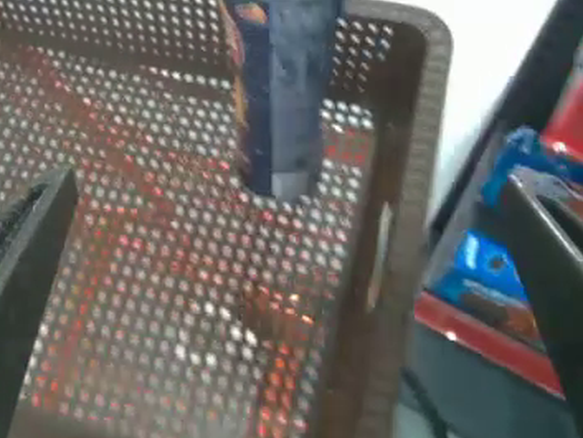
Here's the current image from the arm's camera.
Give me the range from the camera to point (218, 106). Use mm.
=> 446 millimetres.
What is the distance between the camera and point (220, 91)? Use mm.
=> 451 millimetres.
quick q: point (144, 174) under 190 millimetres from the cam? Yes or no?
=> No.
From the camera, how far is point (137, 194)? Use mm.
=> 413 millimetres.
how about point (139, 180), is it farther than 500 millimetres from the camera
Yes or no?
=> No.
Tell which is farther away: point (494, 255) or point (2, 180).
=> Point (494, 255).
